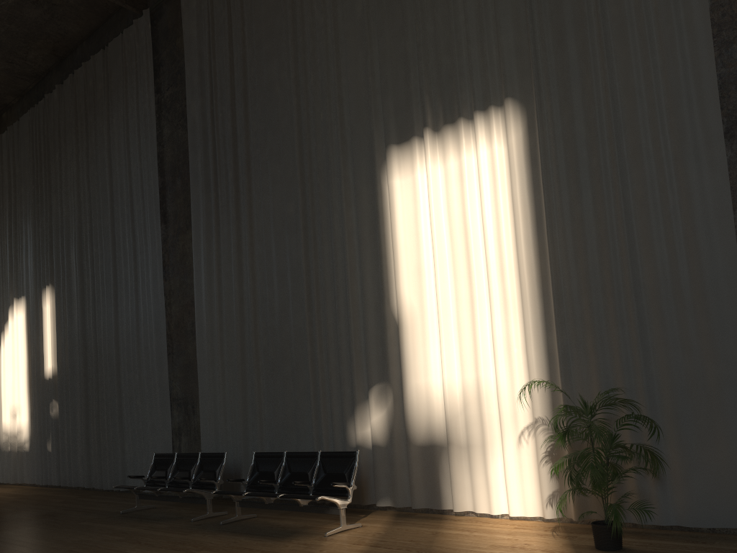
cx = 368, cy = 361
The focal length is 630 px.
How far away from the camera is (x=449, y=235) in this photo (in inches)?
283

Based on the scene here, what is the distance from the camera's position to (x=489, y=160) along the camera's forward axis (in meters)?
6.84

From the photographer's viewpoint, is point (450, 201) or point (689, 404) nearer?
point (689, 404)

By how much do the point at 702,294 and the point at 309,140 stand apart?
5.44 meters

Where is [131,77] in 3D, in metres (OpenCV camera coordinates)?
(-4.38, -5.26, 11.69)

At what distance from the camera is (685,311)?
556 cm

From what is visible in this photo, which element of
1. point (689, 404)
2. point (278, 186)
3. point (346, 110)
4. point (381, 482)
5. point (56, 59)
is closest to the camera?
point (689, 404)

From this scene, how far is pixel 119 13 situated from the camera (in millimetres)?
12324

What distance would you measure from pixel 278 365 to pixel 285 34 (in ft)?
15.4

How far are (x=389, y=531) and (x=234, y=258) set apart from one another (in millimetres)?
4989

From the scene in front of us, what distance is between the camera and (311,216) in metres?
8.55

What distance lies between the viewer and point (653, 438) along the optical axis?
571 centimetres

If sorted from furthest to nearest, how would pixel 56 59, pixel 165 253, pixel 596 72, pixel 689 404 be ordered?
pixel 56 59
pixel 165 253
pixel 596 72
pixel 689 404

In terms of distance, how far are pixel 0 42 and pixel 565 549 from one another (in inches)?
577

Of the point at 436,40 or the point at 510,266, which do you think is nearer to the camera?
the point at 510,266

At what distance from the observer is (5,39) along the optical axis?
513 inches

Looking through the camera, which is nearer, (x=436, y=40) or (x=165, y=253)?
(x=436, y=40)

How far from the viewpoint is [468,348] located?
6.98m

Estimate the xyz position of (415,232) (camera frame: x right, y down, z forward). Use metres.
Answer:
(0.56, -1.52, 7.46)

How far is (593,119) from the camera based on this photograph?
608 cm

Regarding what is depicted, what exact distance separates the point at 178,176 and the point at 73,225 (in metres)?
3.64

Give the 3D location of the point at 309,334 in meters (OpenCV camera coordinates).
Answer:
(-0.79, -0.37, 8.54)

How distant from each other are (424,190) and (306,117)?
236 centimetres
